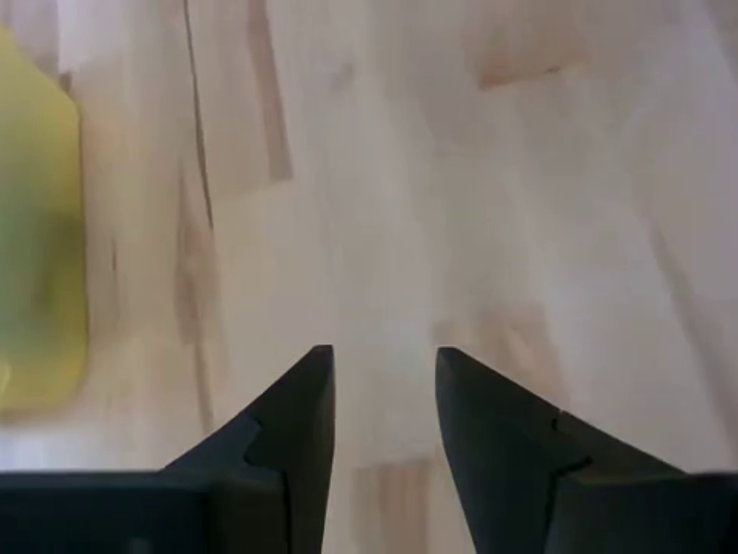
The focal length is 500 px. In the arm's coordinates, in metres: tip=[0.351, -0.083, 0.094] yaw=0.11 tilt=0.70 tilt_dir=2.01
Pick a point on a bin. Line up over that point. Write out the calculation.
Bin: at (14, 263)
Spot straight below the gripper: (430, 399)
Offset right in the picture ≈ -0.164 m
Offset up in the picture ≈ 0.055 m
Picture right, in the arm's axes = (cos(yaw), sin(yaw)) = (cos(0.11), sin(0.11)) = (0.994, 0.110)
Picture up, in the arm's axes = (-sin(yaw), cos(yaw)) = (-0.110, 0.994)
Move = offset right × picture right + offset up × picture up = -0.164 × (0.994, 0.110) + 0.055 × (-0.110, 0.994) = (-0.169, 0.037) m
New position = tip + move = (0.351, -0.083) + (-0.169, 0.037) = (0.182, -0.046) m
Distance to move = √((-0.169)² + 0.037²) = 0.173 m
Lined up before moving (within 0.02 m)? 0.173 ≥ 0.02, so no
